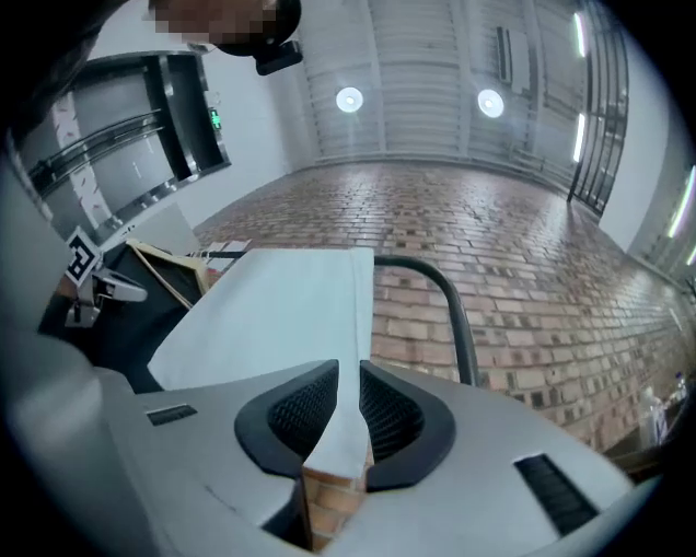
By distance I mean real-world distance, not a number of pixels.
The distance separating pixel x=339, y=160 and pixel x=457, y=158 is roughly 2.73 m.
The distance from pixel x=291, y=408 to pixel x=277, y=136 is 4.08 m.
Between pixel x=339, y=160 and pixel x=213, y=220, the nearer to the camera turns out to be pixel x=213, y=220.
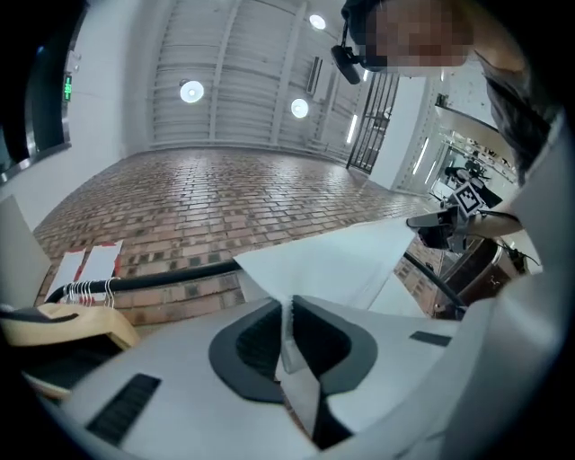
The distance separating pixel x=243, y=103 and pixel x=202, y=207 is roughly 4.05 m.
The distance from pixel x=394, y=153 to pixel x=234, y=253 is 3.73 m.
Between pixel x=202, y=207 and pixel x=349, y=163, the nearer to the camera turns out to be pixel x=202, y=207.
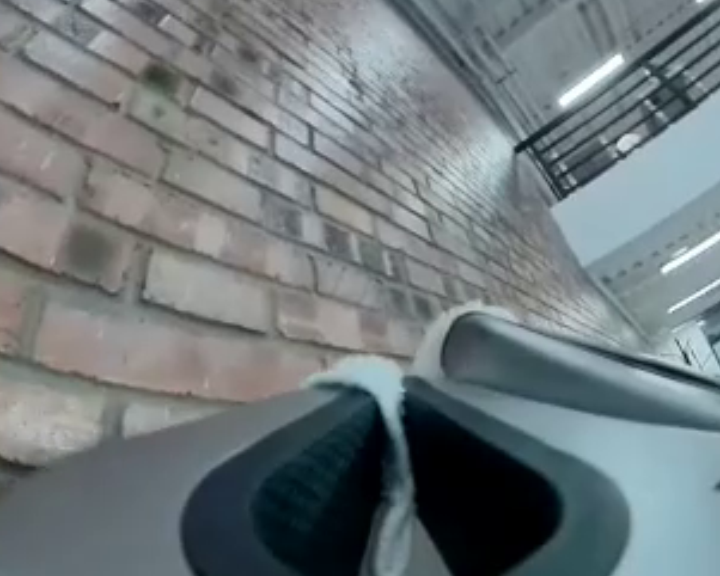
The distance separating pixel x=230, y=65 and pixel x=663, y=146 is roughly 3.29 m.
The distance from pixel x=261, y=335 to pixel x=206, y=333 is 0.05 m.
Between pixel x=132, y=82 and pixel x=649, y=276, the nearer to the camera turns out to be pixel x=132, y=82.
